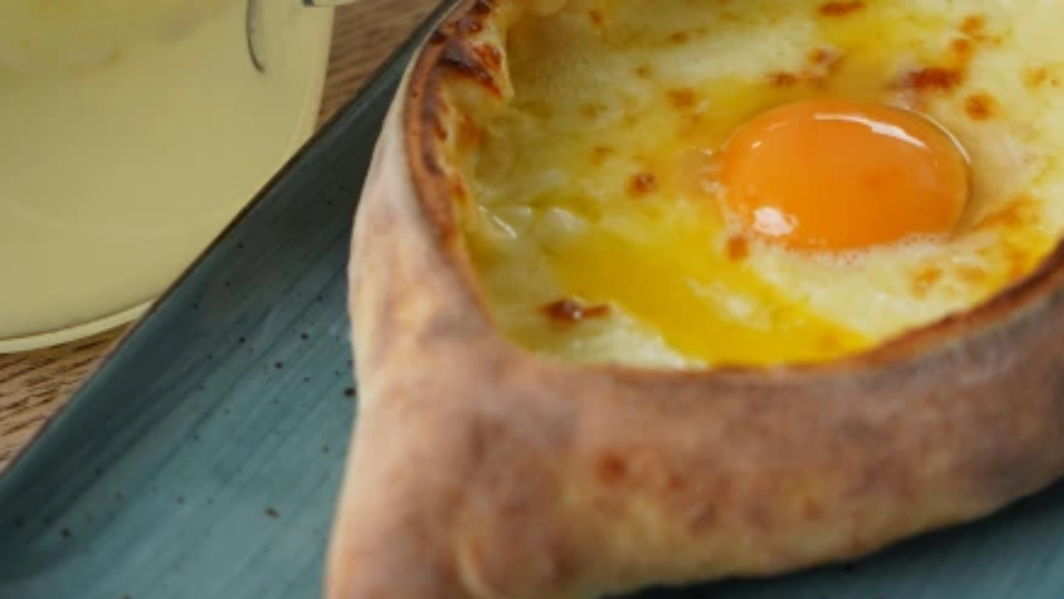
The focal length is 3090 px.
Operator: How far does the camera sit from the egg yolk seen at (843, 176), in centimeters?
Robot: 52.4 centimeters
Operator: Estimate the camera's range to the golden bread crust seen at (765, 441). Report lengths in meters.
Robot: 0.476 meters
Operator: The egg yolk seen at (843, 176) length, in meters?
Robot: 0.042 meters
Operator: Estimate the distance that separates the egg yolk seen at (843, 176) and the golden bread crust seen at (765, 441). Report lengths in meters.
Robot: 0.064 meters
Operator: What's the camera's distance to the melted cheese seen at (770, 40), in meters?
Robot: 0.567 meters
